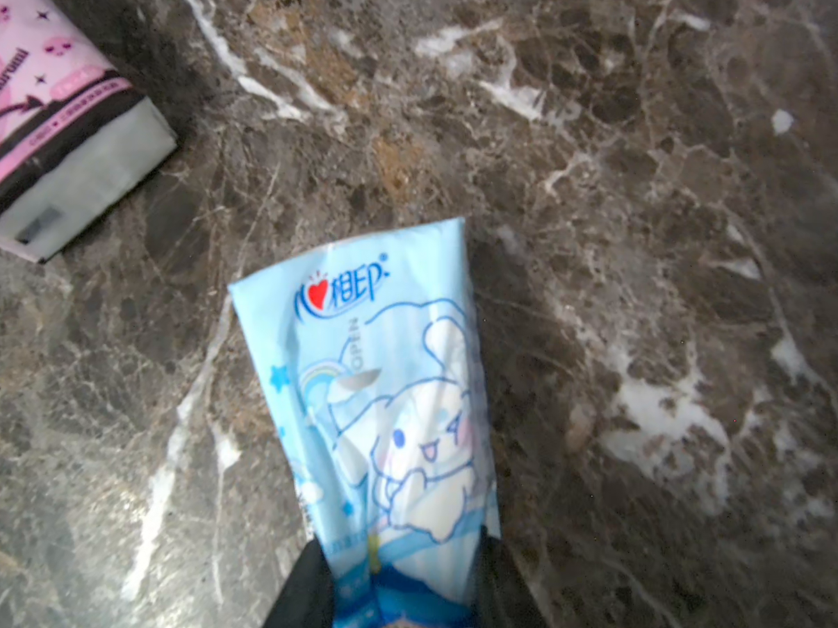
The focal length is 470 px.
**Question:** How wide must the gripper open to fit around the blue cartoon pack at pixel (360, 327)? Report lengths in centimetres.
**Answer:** 4.0 centimetres

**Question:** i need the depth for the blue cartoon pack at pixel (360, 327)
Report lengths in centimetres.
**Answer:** 9.4 centimetres

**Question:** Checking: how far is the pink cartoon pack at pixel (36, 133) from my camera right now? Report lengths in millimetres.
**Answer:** 119 millimetres

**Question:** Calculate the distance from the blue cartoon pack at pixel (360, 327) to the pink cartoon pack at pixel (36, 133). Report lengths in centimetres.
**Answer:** 9.8 centimetres

